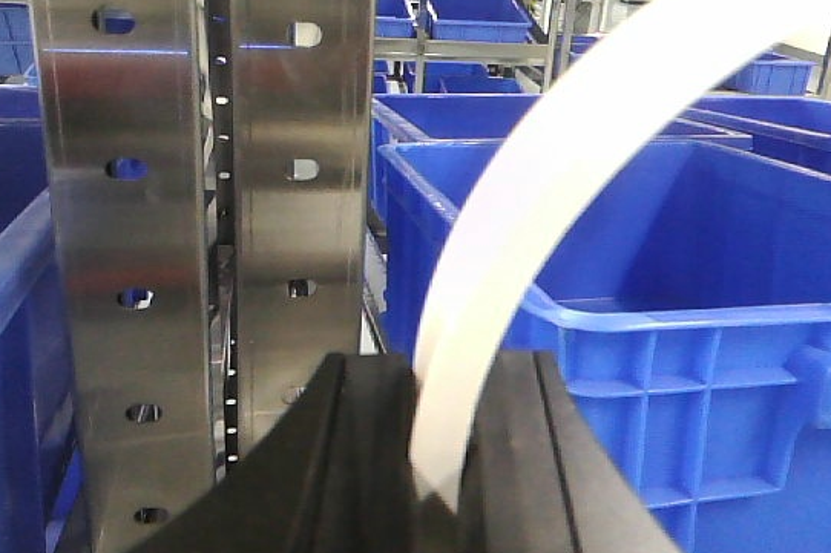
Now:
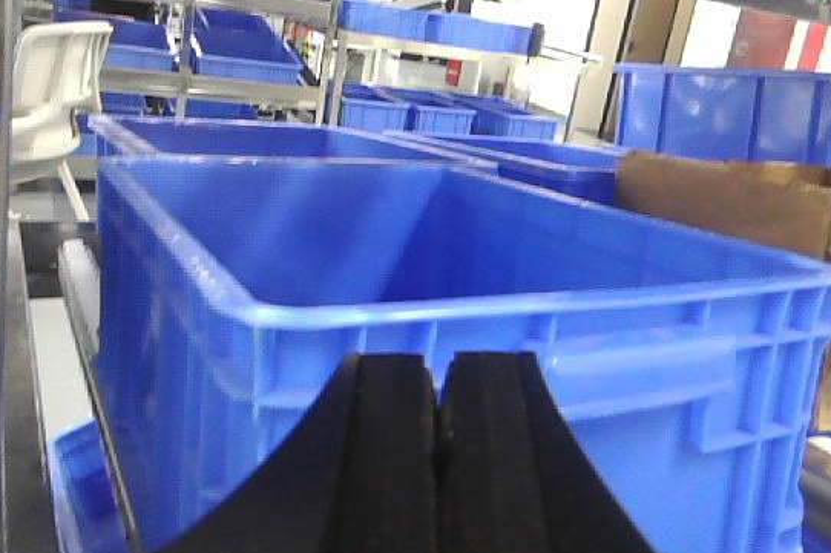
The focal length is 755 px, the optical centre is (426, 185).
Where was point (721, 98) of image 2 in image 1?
out of view
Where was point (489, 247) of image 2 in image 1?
[747, 226]
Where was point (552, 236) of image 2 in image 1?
[820, 219]
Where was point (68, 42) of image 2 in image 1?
hidden
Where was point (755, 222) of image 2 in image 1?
out of view
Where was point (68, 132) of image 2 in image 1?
hidden
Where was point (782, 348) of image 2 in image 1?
out of view
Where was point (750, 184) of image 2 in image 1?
out of view
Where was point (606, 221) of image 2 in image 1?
out of view
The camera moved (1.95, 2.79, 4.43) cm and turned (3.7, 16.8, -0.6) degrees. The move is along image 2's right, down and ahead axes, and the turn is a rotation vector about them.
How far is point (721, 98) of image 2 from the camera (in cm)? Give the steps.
Same point in image 1: out of view, so can't triangulate
Estimated depth ≈ 126.2 cm
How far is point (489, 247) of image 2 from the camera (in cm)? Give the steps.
Same point in image 1: (747, 226)
Lens distortion: small
Without the rotation = (747, 226) rotated by (-3.7, -16.8, 0.6) degrees = (509, 273)
Disparity in y = 273 - 247 = 26 px
Pixels from centre = 273 - 185 = 88 px
Depth = (focal length × move down - pixels from centre × move ahead) / disparity = (755 × 2.79 - 88 × 4.43) / 26 = (2106.45 - 389.84) / 26 = 1716.61 / 26 = 66.0 cm
